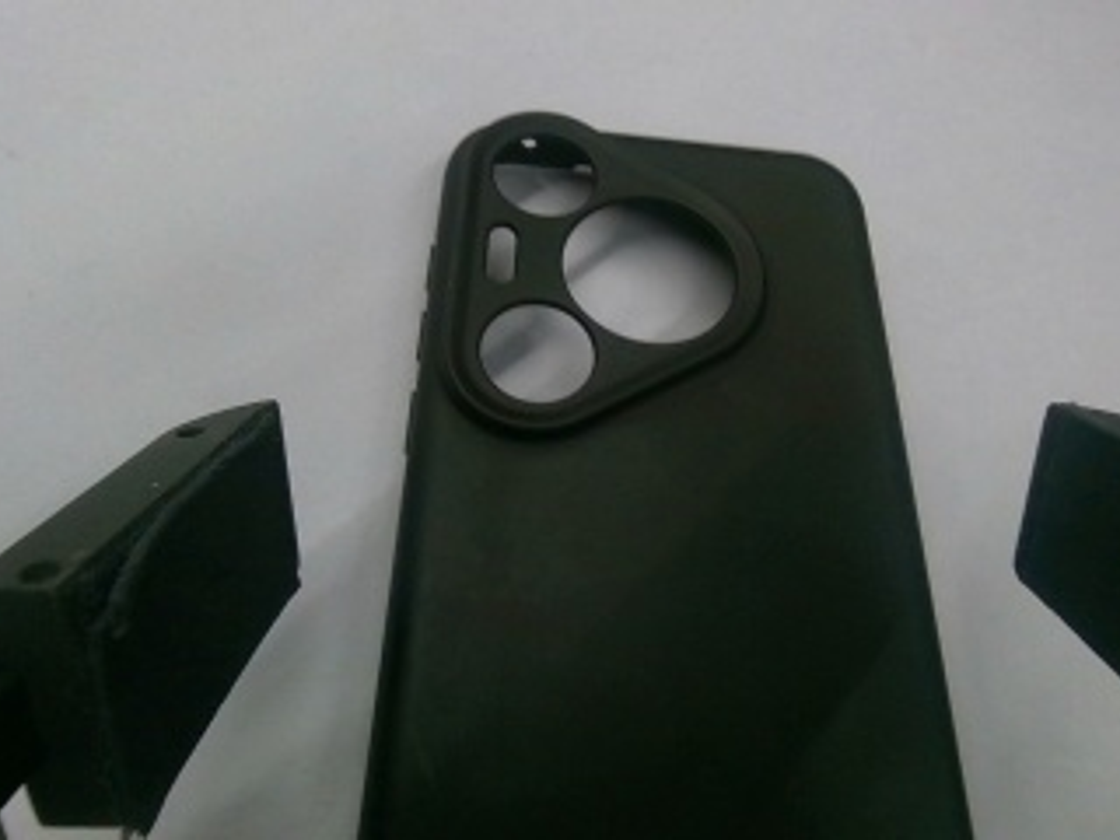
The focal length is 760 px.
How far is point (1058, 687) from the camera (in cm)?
11.7
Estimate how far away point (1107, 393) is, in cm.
14.2
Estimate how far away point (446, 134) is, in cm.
15.1
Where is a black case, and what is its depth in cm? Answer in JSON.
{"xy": [663, 677], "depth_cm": 10.1}
